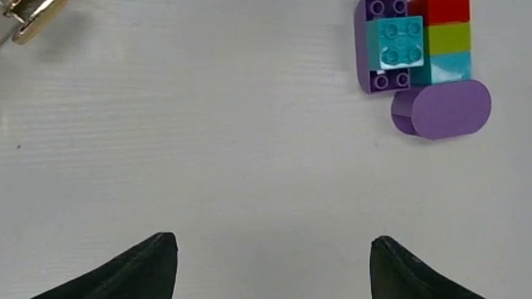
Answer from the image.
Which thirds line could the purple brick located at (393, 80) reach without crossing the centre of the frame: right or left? right
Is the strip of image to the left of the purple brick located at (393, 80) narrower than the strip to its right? no
